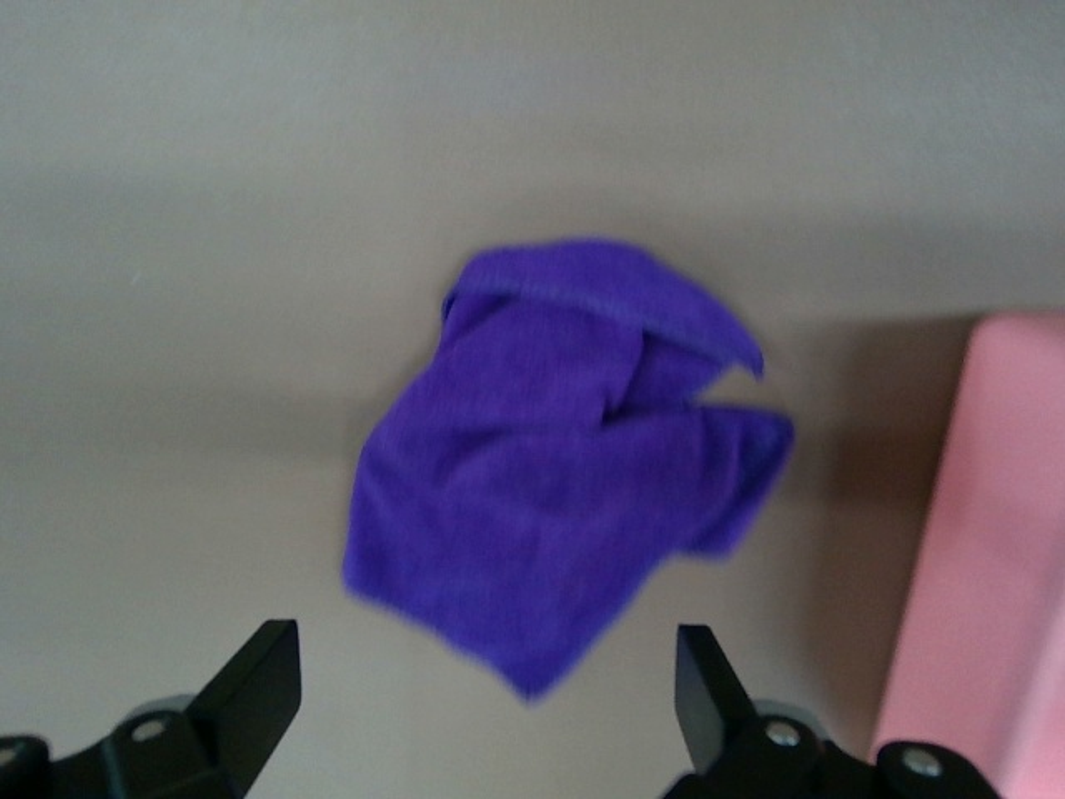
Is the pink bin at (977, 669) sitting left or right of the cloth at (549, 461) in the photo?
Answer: Right
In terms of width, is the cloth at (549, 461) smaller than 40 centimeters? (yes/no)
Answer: Yes
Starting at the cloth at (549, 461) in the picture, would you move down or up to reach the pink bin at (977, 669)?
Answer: Down
